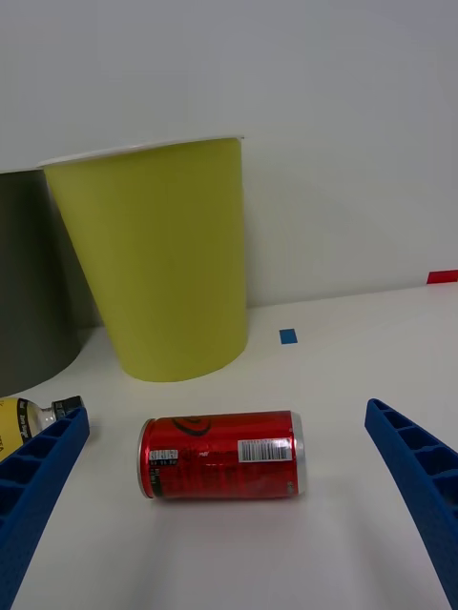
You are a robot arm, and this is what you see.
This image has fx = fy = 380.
If someone blew on the gray bin @ <29, 287> from the side facing away from the middle of the photo, which way would it drift in the image, left or right? -> Right
For the longest reach from an image edge to the gray bin @ <29, 287>, should the arm enter from the right or left edge? -> Right
